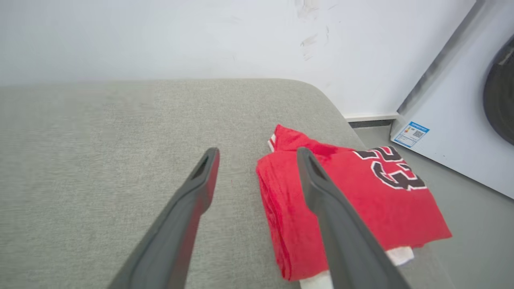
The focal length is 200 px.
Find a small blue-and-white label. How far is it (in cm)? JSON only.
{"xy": [410, 135], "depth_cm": 76.5}
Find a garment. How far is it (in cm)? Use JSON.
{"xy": [381, 209], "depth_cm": 19.9}
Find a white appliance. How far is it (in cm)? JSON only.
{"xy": [453, 133], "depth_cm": 68.3}
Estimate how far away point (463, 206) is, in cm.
67.0
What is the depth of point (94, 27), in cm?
43.0
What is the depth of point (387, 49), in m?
0.620
